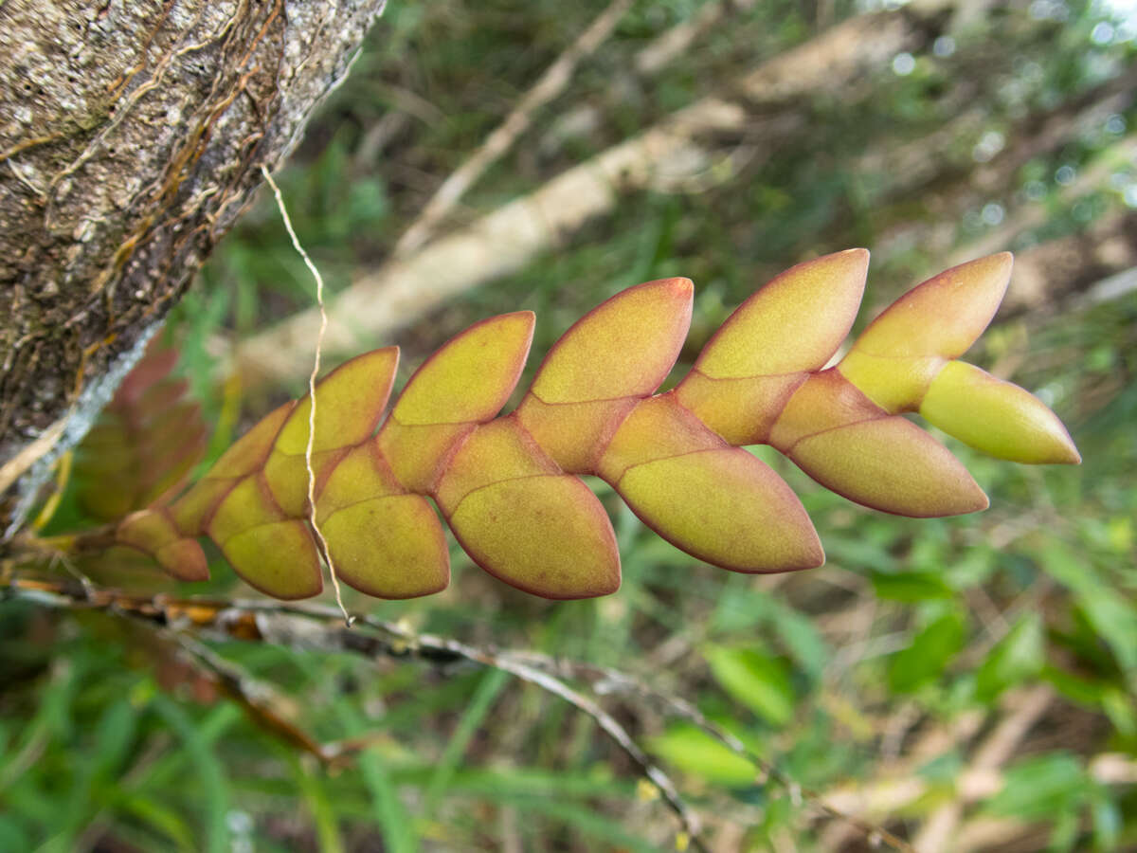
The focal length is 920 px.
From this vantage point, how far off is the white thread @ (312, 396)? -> The white thread @ (312, 396) sits about 13.1 centimetres away.
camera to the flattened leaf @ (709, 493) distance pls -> Close to 11.2 centimetres.
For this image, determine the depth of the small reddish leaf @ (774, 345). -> Close to 11.4 centimetres.
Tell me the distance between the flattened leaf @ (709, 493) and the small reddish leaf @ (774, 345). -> It's about 2.0 centimetres.
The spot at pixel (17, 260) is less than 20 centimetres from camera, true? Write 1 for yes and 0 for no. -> 1
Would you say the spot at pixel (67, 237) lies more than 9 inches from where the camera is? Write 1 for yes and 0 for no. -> 0
